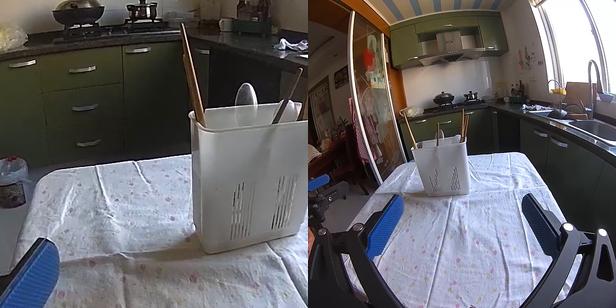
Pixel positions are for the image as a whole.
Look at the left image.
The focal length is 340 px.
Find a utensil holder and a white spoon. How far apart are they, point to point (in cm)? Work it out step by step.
Utensil holder: at (257, 180), depth ≈ 35.8 cm
White spoon: at (246, 101), depth ≈ 38.8 cm
Gap in the image plane ≈ 8.9 cm
Depth gap = 38.8 - 35.8 = 3.0 cm
Straight-line distance = √(gap in the image plane² + depth gap²) = √(8.9² + 3.0²) = 9.4 cm
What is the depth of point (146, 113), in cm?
206.0
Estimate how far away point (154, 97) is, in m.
2.035
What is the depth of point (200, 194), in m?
0.364
